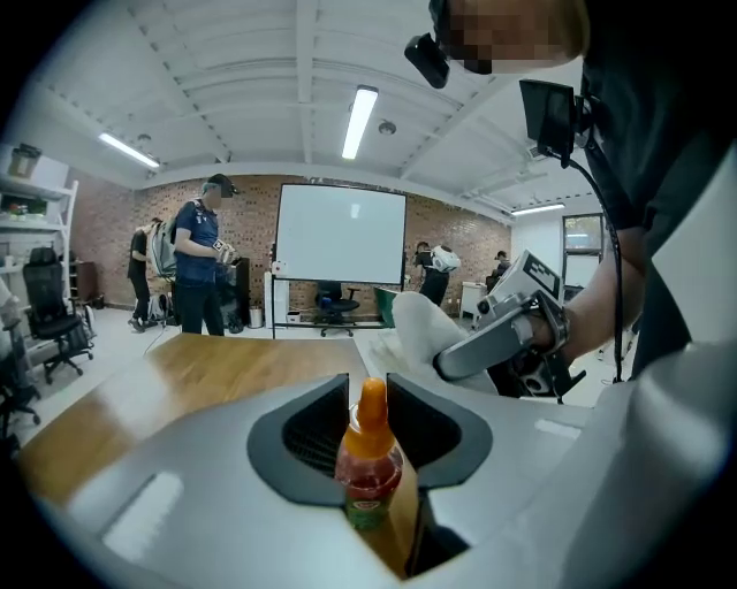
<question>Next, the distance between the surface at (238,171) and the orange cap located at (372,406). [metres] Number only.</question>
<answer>3.70</answer>
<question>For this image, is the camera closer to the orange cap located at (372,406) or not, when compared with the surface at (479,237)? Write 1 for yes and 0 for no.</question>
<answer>1</answer>
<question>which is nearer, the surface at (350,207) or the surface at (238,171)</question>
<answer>surface at (350,207)</answer>
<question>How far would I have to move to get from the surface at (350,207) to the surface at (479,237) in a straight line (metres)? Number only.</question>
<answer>3.53</answer>
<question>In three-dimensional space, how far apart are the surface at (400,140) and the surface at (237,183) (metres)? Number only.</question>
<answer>2.72</answer>
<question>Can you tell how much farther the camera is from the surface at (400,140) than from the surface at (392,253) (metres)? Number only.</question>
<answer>0.58</answer>
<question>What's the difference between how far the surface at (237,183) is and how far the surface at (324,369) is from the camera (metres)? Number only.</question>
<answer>1.88</answer>
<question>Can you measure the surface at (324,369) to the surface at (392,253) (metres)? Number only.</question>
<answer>1.35</answer>
